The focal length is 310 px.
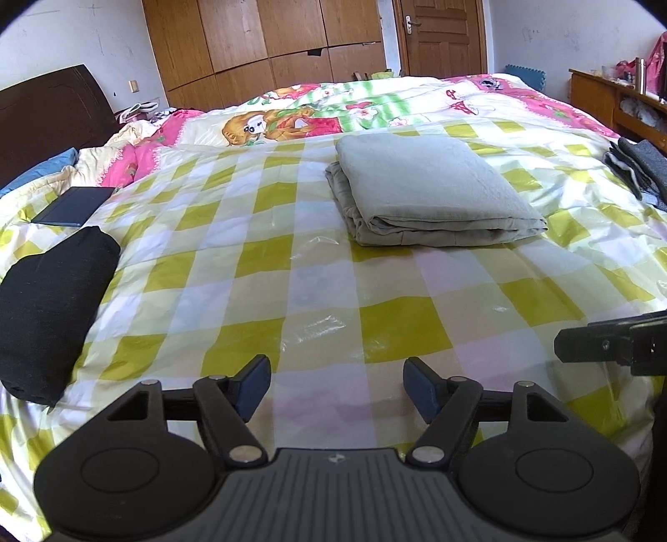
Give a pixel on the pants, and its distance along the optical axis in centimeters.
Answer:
(430, 192), 28.0 centimeters

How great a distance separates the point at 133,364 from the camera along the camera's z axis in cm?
21.3

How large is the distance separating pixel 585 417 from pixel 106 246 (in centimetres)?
51.0

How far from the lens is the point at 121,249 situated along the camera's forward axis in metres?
0.367

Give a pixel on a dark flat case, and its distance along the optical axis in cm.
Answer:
(75, 207), 52.7 cm

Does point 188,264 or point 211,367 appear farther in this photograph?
point 188,264

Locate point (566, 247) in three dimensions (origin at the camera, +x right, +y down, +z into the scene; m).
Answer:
(0.245, -0.046, 0.264)

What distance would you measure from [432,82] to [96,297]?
1.233 m

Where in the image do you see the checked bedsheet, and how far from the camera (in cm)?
[259,259], 29.2 cm

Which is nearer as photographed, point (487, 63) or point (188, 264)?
point (188, 264)

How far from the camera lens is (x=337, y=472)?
55 millimetres

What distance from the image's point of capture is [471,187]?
304mm

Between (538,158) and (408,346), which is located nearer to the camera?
(408,346)

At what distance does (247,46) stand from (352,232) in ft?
7.349

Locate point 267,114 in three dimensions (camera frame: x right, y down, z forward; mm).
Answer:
(-190, -480, 737)

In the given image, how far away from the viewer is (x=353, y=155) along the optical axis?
1.112 ft

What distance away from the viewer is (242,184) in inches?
16.41

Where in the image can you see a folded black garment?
[46, 309]

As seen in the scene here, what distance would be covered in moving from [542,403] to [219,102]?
99.66 inches

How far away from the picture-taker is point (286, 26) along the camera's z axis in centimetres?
156.5

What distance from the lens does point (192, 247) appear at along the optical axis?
0.329 meters
